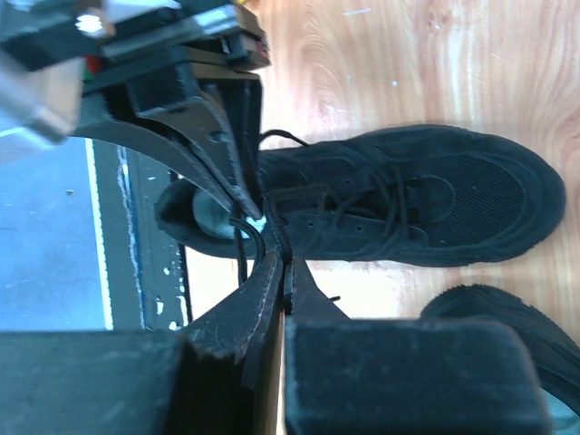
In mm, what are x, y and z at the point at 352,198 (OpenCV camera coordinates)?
(40, -12, 246)

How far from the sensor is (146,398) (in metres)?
0.033

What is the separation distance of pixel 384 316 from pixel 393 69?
204mm

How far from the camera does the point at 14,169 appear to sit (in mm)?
560

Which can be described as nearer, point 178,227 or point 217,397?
point 217,397

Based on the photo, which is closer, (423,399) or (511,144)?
(423,399)

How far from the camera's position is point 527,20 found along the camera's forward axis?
0.267 meters

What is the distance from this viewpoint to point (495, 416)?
0.095ft

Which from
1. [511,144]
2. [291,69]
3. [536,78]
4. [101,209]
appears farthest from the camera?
[101,209]

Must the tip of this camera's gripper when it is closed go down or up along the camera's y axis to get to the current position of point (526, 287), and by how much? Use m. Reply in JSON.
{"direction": "down", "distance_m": 0.034}

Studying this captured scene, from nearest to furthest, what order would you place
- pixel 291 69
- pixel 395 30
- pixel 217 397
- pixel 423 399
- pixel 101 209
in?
pixel 423 399 < pixel 217 397 < pixel 395 30 < pixel 291 69 < pixel 101 209

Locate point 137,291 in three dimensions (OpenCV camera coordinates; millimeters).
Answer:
(-176, 86, 455)

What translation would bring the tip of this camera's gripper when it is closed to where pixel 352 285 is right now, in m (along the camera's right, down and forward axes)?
(0.057, 0.042, 0.188)

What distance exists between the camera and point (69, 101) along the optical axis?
8.4 centimetres

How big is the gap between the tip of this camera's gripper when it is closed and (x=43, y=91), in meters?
0.096

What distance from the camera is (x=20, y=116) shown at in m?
0.076

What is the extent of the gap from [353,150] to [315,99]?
10.0 centimetres

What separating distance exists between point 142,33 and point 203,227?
18.7cm

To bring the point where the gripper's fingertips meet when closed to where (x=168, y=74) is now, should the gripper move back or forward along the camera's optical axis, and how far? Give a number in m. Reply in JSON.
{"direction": "back", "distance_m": 0.026}

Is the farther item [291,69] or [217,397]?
[291,69]

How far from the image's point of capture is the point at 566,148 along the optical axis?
0.853 ft

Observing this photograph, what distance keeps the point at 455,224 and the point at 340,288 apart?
0.138 meters

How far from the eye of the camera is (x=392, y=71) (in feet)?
1.024

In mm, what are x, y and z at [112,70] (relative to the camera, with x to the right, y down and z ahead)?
(-56, -47, 124)

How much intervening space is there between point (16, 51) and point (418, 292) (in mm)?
300

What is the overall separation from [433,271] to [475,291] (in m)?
0.038

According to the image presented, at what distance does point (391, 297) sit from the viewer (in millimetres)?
322
